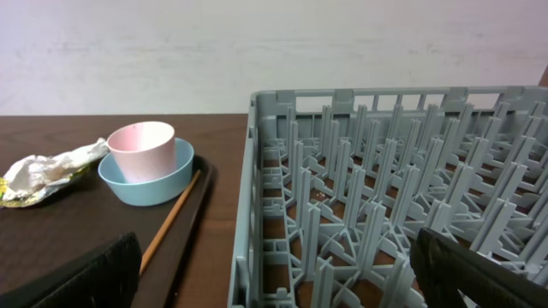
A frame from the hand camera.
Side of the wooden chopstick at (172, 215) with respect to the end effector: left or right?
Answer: It's left for the wooden chopstick at (172, 215).
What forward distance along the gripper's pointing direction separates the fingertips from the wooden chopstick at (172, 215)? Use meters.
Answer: 0.198 meters ahead.
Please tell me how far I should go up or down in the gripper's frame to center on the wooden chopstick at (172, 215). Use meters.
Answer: Move 0.134 meters down.
